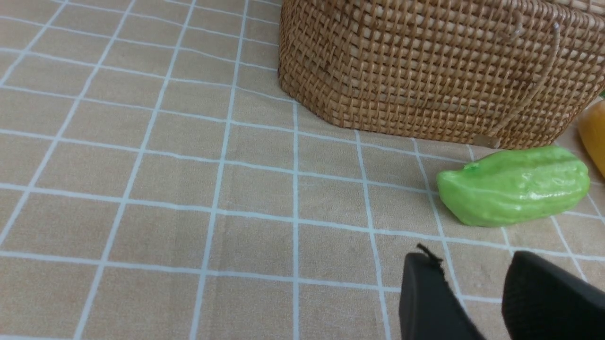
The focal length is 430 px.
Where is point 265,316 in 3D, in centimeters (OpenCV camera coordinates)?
(-1.9, 6.8, 20.6)

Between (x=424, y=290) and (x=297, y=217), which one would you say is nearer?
(x=424, y=290)

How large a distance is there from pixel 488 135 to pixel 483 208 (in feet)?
0.301

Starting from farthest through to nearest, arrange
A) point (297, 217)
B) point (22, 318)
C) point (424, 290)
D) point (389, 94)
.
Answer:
point (389, 94) → point (297, 217) → point (22, 318) → point (424, 290)

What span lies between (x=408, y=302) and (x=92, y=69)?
0.281m

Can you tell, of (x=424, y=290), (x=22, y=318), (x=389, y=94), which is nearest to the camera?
(x=424, y=290)

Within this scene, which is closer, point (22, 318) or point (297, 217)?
point (22, 318)

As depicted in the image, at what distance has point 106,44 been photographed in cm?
32.4

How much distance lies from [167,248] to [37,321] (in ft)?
0.203

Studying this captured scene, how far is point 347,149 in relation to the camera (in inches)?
12.29

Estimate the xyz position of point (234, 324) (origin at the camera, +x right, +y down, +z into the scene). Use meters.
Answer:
(-0.033, 0.070, 0.199)

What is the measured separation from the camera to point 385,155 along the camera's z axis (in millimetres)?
320

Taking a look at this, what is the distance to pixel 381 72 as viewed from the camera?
28.9cm

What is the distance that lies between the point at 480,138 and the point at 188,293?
24.8 cm

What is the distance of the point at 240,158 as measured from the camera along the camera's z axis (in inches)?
10.90

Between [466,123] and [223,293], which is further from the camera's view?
[466,123]

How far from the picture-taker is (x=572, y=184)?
0.916 feet

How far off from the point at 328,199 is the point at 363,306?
7.4 cm

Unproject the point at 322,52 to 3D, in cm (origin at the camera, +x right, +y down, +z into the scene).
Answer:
(1.1, -8.6, 30.1)

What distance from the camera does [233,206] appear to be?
9.76 inches

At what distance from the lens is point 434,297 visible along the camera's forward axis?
9.2cm

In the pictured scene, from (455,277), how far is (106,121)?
234 mm

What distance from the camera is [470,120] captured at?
321 millimetres
